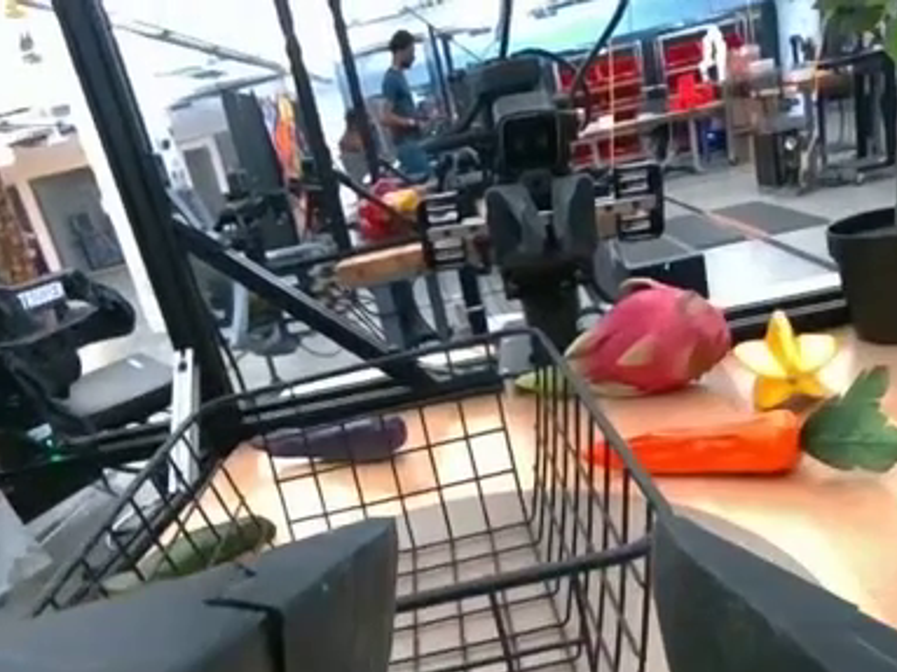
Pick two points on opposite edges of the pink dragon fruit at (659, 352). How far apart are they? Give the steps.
Actual span ≈ 9.5 cm
Edges: (614, 307), (690, 383)
Apparent span = √((690 - 614)² + (383 - 307)²) = 107 px
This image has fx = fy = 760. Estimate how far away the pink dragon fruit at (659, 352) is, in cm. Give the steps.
Depth = focal length · actual span / apparent span = 760 · 9.5 / 107 = 67.5 cm
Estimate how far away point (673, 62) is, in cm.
446.9
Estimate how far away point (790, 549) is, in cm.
41.3
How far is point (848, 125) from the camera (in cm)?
446.2
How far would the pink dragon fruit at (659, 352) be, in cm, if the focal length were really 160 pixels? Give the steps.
Depth = focal length · actual span / apparent span = 160 · 9.5 / 107 = 14.2 cm
